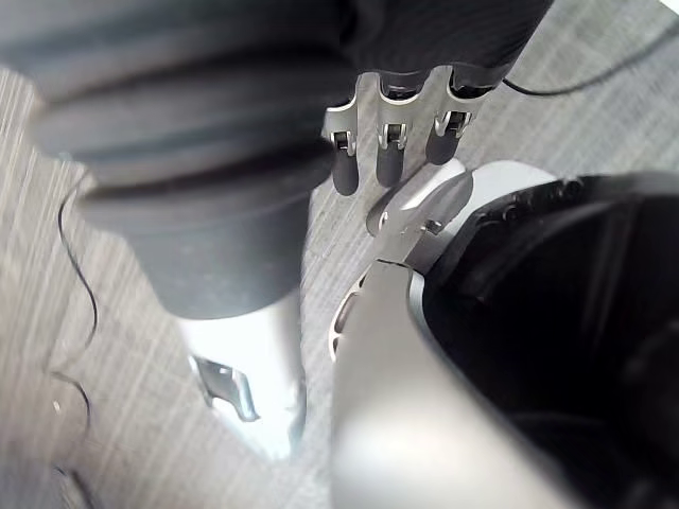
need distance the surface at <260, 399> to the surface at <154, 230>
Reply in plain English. roughly 0.071 m
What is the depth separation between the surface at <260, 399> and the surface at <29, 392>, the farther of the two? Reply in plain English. Close to 0.768 m.
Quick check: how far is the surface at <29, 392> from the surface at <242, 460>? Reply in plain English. Just about 0.630 m.
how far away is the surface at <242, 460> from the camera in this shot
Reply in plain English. The depth is 0.816 m.
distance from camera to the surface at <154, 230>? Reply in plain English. Roughly 0.061 m from the viewpoint.
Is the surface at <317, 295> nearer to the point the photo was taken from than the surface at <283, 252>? nope
